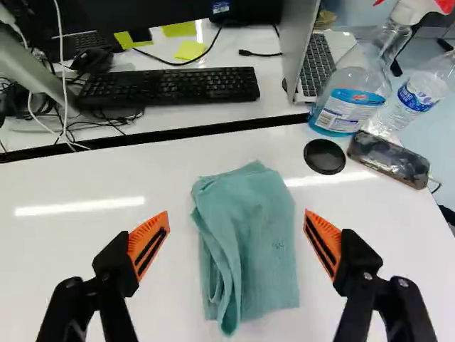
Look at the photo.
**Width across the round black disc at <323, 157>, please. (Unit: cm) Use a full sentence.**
In reality, the round black disc at <323, 157> is 9.0 cm wide.

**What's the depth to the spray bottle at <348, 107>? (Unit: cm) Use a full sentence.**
The spray bottle at <348, 107> lies at roughly 31.3 cm from the camera.

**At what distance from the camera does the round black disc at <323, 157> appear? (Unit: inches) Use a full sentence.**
The distance between the lens and the round black disc at <323, 157> is 14.6 in.

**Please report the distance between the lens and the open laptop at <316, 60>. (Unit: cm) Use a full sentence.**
The open laptop at <316, 60> is at a depth of 46.8 cm.

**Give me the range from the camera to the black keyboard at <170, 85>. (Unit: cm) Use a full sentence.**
The black keyboard at <170, 85> lies at roughly 41.7 cm from the camera.

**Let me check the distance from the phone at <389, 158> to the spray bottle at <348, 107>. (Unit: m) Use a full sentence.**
The spray bottle at <348, 107> lies at a distance from the phone at <389, 158> of about 0.156 m.

